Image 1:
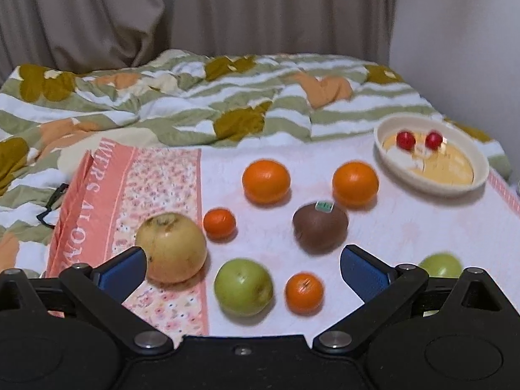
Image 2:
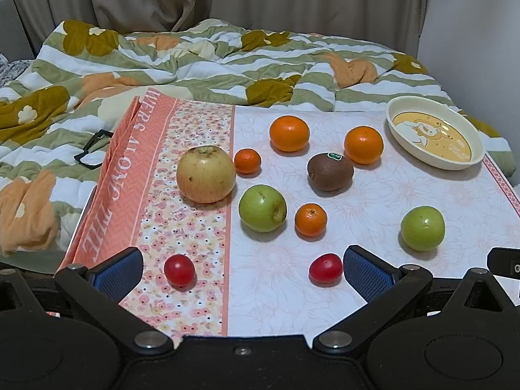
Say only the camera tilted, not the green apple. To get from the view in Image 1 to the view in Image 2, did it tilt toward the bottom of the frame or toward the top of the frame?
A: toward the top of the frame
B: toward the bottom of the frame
B: toward the bottom of the frame
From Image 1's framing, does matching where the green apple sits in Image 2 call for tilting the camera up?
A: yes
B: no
B: no
